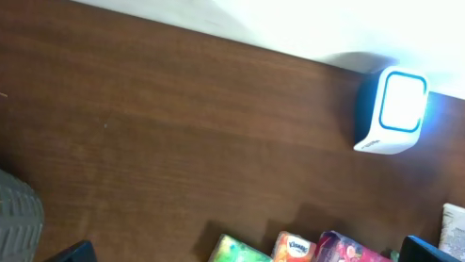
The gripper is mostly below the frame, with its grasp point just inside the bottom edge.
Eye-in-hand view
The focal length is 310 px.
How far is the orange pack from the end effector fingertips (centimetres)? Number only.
34.8
